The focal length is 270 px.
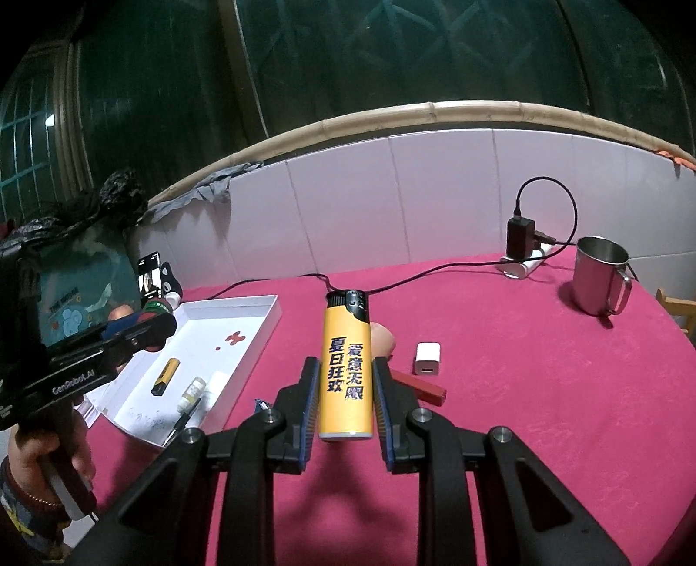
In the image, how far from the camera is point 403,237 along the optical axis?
0.503 m

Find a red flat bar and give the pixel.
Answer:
(419, 387)

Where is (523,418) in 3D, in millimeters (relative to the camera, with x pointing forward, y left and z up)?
(198, -174, -121)

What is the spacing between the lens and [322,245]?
543 millimetres

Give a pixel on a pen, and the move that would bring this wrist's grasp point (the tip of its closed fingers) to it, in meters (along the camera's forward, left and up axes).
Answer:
[185,420], offset (0.151, 0.213, -0.131)

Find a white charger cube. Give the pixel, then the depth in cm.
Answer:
(427, 358), 27.5 cm

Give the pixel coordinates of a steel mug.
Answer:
(600,276)

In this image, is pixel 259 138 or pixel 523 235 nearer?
pixel 523 235

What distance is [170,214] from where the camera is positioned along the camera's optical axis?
1.829 ft

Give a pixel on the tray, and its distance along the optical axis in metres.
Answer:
(265, 321), 0.394 metres

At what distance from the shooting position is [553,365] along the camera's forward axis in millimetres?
232

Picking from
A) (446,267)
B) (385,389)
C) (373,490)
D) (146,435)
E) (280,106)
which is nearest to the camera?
(385,389)

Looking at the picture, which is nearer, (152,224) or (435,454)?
(435,454)

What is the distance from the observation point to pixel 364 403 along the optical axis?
10.8 cm

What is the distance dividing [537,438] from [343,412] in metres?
0.210

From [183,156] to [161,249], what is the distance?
0.886 ft

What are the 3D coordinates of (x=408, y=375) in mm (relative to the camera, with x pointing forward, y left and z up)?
(274, -68, -88)

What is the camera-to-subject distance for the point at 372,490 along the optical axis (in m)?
0.186

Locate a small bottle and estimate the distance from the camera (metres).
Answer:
(193, 393), 0.310 metres

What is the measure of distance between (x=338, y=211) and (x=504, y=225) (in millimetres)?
332

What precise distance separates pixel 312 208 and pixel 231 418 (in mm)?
396

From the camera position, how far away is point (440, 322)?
13.96 inches

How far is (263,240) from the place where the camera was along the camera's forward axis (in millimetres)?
557
